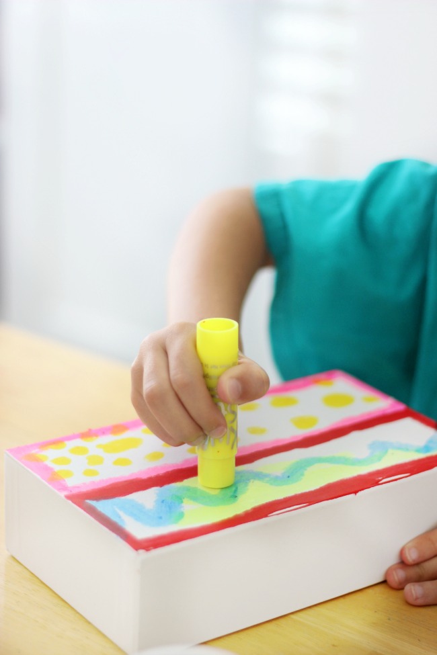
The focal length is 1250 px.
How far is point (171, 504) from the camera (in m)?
0.866
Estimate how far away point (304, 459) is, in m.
0.943
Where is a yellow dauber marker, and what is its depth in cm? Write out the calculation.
Pixel: (214, 367)
Opposite edges: (218, 318), (218, 488)
Apparent size = 488 - 318 = 170 px
Real size ≈ 12.0 cm
Depth = focal length · real size / apparent size = 1250 · 12.0 / 170 = 88.2 cm
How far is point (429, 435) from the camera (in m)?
0.988
